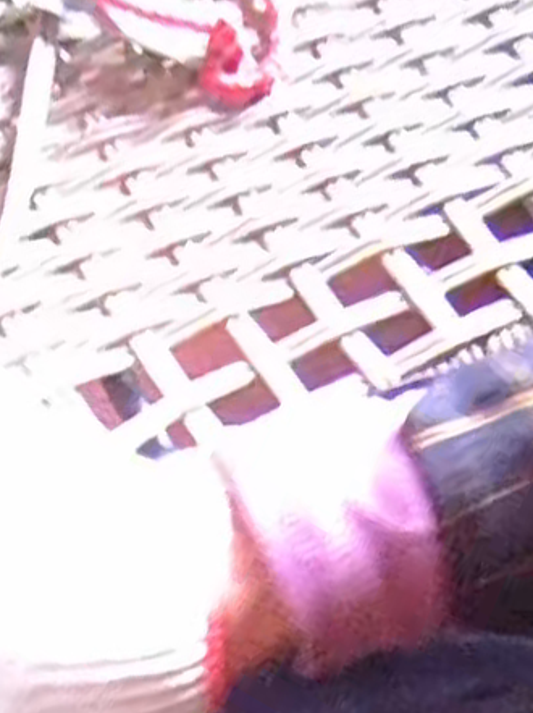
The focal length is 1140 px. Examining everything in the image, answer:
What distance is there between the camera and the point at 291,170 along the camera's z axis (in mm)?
380

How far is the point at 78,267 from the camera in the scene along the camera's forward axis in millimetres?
359

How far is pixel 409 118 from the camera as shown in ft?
1.285

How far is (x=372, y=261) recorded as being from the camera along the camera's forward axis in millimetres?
359

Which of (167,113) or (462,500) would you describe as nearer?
(462,500)

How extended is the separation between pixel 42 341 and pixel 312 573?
126 millimetres

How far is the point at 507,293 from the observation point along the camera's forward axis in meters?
0.351

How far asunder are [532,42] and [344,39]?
0.065 m

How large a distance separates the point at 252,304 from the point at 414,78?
0.109m

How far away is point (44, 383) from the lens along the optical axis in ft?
1.100

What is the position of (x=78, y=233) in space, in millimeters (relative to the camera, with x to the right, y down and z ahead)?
(-59, -38, 367)

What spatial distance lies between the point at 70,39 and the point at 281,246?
11.2cm

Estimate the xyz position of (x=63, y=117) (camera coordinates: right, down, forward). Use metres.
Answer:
(-0.067, -0.079, 0.394)

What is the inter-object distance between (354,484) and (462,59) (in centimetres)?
19.6

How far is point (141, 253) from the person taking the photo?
1.187 feet

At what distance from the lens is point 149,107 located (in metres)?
0.399

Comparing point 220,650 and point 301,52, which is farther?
point 301,52

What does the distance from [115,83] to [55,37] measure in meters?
0.026

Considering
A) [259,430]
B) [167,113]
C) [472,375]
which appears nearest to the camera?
[472,375]

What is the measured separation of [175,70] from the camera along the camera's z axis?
402 mm

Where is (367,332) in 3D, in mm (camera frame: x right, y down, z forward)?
(30, -7, 343)

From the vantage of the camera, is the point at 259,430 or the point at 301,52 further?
the point at 301,52

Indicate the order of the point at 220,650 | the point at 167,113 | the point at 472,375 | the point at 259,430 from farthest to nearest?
the point at 167,113 → the point at 259,430 → the point at 472,375 → the point at 220,650
